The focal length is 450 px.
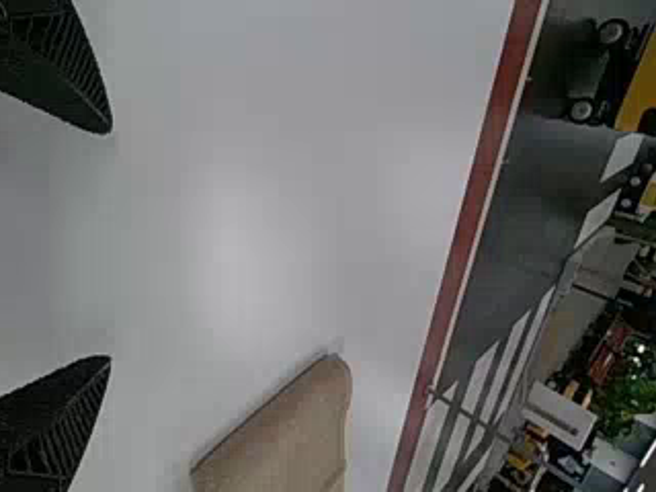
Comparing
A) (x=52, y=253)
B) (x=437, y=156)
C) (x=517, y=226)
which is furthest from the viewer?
(x=517, y=226)

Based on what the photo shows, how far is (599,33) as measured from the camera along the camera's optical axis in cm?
341.3

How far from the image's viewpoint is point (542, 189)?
400.0cm

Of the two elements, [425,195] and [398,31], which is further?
[425,195]

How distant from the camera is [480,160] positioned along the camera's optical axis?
8.973 ft

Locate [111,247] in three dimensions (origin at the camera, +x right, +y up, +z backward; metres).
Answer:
(-0.117, -0.001, -0.230)

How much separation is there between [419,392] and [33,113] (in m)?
3.590

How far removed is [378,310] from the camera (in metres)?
0.497

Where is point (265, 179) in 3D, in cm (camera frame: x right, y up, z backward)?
(-4.2, 4.5, -29.7)

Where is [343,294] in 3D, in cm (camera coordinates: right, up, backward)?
(1.4, -4.6, -42.7)

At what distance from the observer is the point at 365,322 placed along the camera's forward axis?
48.6 cm

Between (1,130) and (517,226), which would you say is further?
(517,226)

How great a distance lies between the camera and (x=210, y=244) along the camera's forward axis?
281 mm

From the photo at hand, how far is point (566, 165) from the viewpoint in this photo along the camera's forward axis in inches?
169.74

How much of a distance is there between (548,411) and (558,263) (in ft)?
8.327

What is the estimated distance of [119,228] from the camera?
229mm

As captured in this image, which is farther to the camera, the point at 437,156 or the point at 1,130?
the point at 437,156

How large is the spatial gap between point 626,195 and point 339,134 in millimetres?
8702

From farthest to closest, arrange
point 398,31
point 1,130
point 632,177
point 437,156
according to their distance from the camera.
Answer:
point 632,177 → point 437,156 → point 398,31 → point 1,130

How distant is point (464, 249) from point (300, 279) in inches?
113.05

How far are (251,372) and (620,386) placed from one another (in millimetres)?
10587

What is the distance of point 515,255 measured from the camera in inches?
162.02

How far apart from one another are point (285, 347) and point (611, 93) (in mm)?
4015
